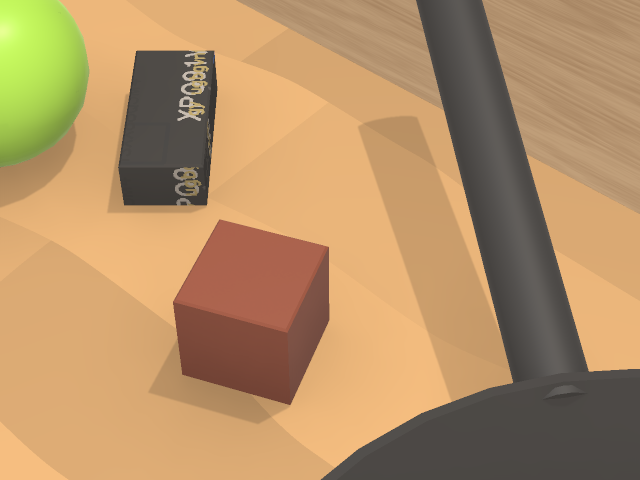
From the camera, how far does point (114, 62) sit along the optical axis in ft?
1.844

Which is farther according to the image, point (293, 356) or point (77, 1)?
point (77, 1)

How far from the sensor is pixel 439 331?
46.5 centimetres

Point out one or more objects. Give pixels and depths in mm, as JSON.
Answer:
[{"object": "block", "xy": [253, 311], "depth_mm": 424}]

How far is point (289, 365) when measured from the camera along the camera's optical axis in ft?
1.413

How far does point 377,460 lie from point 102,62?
245mm

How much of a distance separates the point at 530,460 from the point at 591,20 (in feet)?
5.224

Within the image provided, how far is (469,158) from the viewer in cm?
44.1

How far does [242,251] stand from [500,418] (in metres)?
0.099

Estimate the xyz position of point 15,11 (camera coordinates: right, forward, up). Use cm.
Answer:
(-10.3, 48.3, 7.8)

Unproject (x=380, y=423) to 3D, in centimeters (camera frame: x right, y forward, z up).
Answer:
(1.9, 44.0, -5.7)

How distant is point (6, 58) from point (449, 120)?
0.491 ft

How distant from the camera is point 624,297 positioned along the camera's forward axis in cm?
47.5

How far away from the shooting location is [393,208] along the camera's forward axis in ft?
1.655

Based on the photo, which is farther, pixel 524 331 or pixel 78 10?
pixel 78 10

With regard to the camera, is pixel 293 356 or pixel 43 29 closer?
pixel 293 356

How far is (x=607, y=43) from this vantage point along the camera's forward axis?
1885 millimetres

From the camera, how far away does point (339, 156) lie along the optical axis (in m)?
0.523
